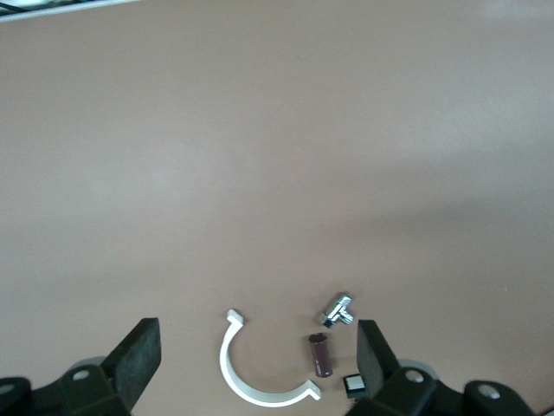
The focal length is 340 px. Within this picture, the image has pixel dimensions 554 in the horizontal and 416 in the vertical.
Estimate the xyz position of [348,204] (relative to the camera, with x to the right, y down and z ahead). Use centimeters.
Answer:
(10.6, -1.1, 52.0)

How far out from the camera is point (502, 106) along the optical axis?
0.497m

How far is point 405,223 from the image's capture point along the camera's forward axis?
52.1cm

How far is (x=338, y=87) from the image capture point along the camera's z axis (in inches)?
19.66

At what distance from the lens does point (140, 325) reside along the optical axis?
5.55 inches

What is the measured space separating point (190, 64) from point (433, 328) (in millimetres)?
561

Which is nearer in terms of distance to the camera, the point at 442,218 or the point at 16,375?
the point at 442,218

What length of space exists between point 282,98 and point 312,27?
0.364 feet

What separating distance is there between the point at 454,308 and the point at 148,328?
531 mm

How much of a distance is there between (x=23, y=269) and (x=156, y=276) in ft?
0.722

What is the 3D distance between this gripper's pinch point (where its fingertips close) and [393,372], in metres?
0.071

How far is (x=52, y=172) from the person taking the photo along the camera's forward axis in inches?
20.65

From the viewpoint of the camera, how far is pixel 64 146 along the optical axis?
1.703 ft

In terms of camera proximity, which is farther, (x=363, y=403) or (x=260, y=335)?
(x=260, y=335)

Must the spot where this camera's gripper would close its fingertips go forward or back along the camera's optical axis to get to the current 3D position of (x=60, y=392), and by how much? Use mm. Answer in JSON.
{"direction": "back", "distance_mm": 65}

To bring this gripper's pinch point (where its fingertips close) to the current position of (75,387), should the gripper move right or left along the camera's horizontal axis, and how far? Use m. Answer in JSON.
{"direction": "left", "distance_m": 0.050}

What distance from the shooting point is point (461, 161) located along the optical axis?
508 millimetres

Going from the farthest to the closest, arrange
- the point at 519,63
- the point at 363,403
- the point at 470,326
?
the point at 470,326
the point at 519,63
the point at 363,403

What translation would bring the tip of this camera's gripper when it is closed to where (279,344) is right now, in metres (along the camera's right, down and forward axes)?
(0.009, 0.155, 0.384)

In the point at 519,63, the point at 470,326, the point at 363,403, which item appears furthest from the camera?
the point at 470,326

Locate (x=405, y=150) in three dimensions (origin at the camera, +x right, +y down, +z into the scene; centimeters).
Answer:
(19.1, -9.3, 50.8)

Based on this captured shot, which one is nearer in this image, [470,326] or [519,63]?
[519,63]

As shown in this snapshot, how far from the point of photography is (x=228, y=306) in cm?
54.3

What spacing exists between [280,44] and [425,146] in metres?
0.266

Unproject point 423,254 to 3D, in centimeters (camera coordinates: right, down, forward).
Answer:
(22.6, 6.7, 52.6)

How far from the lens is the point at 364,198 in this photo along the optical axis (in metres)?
0.518

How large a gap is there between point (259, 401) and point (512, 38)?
0.678m
